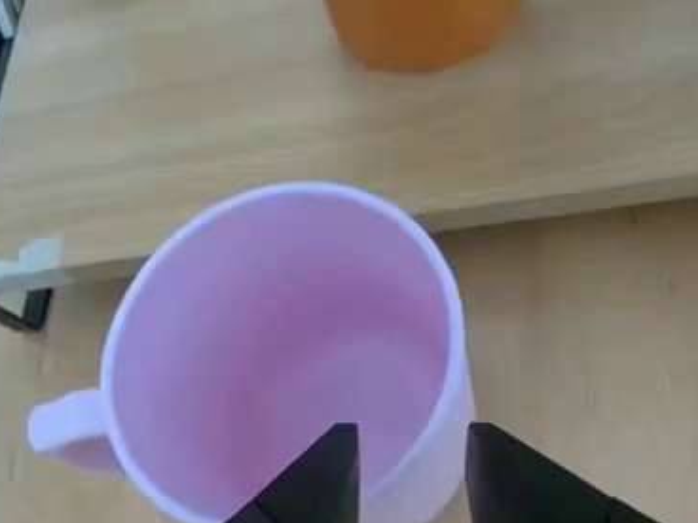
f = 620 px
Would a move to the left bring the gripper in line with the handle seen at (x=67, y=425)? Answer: yep
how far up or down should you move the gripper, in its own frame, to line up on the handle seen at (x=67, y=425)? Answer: The TCP, moving up or down in the gripper's frame to center on the handle seen at (x=67, y=425), needs to go 0.020 m down.
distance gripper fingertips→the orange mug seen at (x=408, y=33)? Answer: The orange mug seen at (x=408, y=33) is 0.155 m away.
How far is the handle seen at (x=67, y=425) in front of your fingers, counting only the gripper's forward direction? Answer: Roughly 0.045 m.
